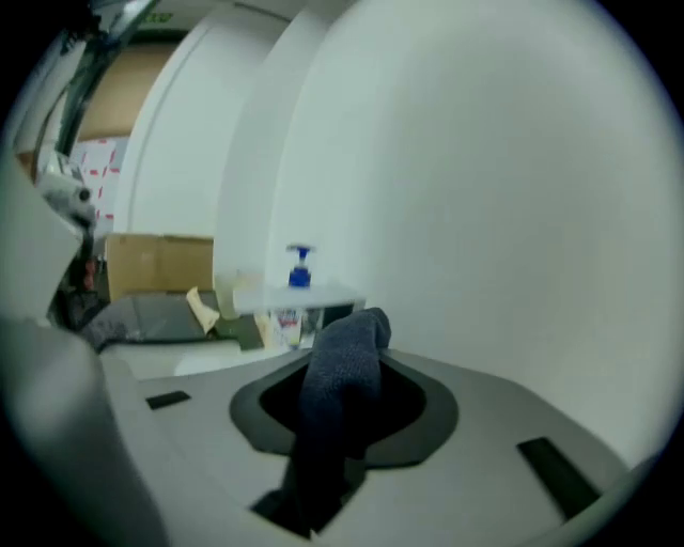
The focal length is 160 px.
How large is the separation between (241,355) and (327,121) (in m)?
0.523

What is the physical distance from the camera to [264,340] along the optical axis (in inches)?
11.30

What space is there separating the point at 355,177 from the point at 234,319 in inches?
15.87

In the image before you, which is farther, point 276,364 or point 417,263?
point 417,263

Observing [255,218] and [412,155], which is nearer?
[412,155]

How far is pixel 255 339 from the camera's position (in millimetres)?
298

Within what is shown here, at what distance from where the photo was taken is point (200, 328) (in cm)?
27.3

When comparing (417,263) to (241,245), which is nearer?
(417,263)

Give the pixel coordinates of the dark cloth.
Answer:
(342,378)

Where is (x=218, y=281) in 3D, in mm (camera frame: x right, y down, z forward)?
(-292, 29, 326)

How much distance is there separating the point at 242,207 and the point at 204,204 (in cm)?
38.5

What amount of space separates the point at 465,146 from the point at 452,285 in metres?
0.122

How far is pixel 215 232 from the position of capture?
478 mm

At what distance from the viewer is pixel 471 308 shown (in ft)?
0.339

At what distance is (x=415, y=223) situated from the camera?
5.73 inches

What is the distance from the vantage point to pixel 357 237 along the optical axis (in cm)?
21.3

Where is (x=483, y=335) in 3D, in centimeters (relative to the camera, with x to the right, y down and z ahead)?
(10.7, 5.0, 9.3)

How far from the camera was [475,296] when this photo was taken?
10.2 cm
